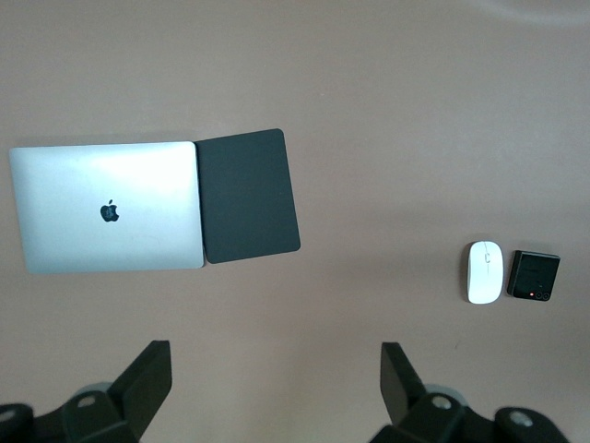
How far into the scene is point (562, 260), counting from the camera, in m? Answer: 0.641 meters
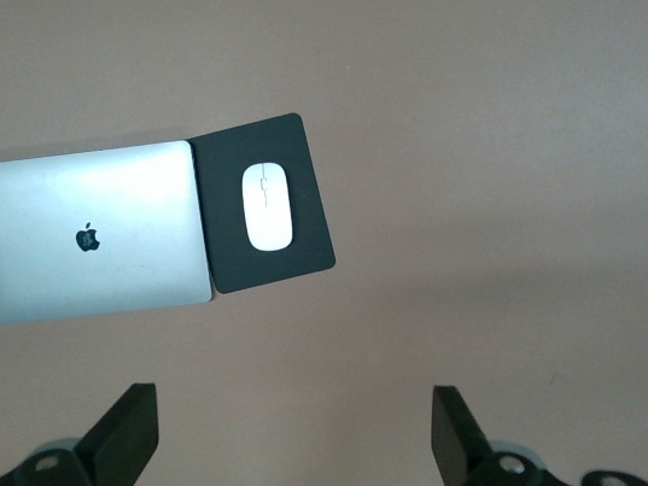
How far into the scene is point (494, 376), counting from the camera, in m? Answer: 0.649 meters
